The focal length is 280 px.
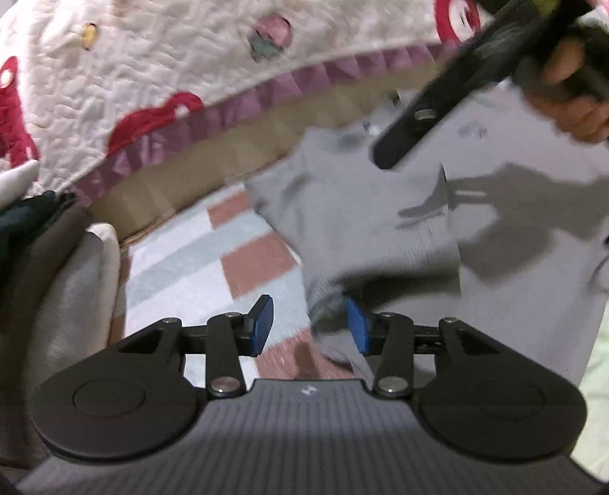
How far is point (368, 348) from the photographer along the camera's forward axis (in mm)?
101

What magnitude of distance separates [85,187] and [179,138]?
0.542 feet

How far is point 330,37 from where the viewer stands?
0.372 meters

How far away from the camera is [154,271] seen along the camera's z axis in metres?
0.326

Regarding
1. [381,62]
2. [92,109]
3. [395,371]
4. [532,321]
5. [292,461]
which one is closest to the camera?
[292,461]

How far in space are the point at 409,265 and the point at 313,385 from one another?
5.17 inches

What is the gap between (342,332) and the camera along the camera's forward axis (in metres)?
0.186

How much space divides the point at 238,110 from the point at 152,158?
0.149 metres

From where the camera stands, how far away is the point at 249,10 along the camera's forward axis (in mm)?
305

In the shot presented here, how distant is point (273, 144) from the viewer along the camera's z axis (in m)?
0.449

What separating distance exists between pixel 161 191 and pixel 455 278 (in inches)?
16.59

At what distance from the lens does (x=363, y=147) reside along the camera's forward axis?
15.18 inches

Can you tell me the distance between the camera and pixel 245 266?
286 mm

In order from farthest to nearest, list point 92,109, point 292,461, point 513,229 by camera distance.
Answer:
point 92,109 → point 513,229 → point 292,461

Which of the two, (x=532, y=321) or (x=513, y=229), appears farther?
(x=513, y=229)

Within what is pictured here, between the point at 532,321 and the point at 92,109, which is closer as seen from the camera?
the point at 532,321

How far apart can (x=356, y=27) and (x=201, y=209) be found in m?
0.399

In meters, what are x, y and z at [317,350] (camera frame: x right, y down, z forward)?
(0.009, 0.075, 0.197)

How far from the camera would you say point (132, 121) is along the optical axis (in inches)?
12.42

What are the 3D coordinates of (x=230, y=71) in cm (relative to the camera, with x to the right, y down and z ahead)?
(-11.0, -25.9, 35.2)

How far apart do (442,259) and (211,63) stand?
39.1 cm

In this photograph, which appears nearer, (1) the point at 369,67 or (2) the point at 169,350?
(2) the point at 169,350

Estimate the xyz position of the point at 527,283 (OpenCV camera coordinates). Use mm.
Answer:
(171, 30, 168)
